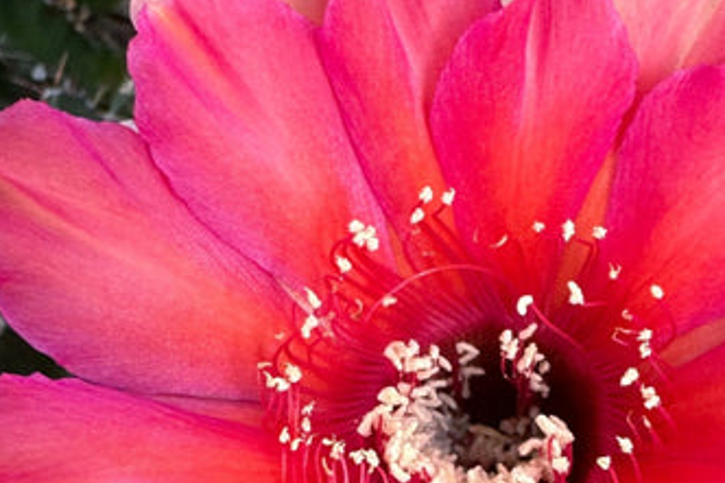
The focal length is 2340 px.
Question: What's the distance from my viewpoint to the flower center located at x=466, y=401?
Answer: 0.303 m

